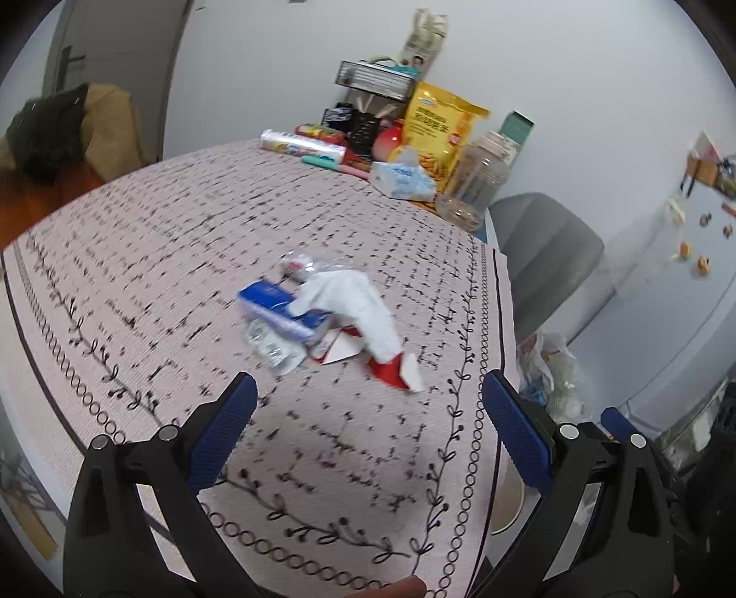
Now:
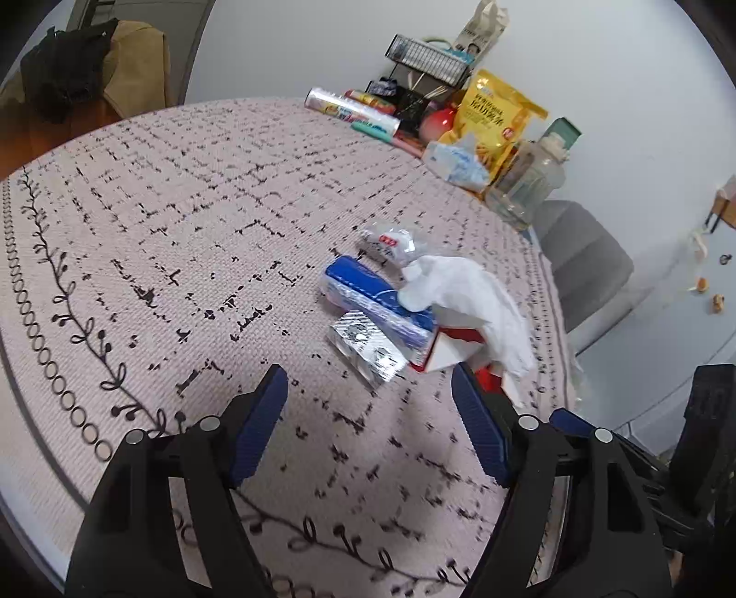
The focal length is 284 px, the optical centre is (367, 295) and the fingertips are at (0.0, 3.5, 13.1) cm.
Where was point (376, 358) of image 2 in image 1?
[269, 351]
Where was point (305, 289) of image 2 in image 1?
[235, 309]
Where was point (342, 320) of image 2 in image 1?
[248, 327]
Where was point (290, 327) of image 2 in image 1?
[222, 336]
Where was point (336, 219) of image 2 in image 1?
[268, 252]
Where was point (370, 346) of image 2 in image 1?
[265, 343]
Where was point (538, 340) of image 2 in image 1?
[469, 332]
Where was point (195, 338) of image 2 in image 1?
[160, 347]
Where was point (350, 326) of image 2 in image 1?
[252, 330]
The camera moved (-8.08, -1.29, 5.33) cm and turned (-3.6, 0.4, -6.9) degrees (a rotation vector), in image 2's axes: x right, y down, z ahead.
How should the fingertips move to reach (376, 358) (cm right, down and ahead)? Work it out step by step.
Same point in image 1: (269, 351)
Lens distortion: too large to triangulate
Depth by eye ~ 14.5 cm
Right of the camera = (x - centre x) * depth / focal length = (376 - 367) * 14.5 / 284 = 0.5 cm
Down from the camera = (y - centre y) * depth / focal length = (358 - 295) * 14.5 / 284 = 3.2 cm
Offset = (right, down, depth) - fingertips = (0.5, 3.2, 14.5) - (0.0, 3.5, 13.1) = (0.5, -0.3, 1.4) cm
Would closing now pinch that exact spot? maybe
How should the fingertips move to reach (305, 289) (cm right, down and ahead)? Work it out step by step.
Same point in image 1: (235, 309)
Lens distortion: too large to triangulate
Depth by eye ~ 18.5 cm
Right of the camera = (x - centre x) * depth / focal length = (305 - 367) * 18.5 / 284 = -4.0 cm
Down from the camera = (y - centre y) * depth / focal length = (289 - 295) * 18.5 / 284 = -0.4 cm
Offset = (right, down, depth) - fingertips = (-4.0, -0.4, 18.5) - (0.0, 3.5, 13.1) = (-4.0, -3.9, 5.4) cm
Would closing now pinch that exact spot? no
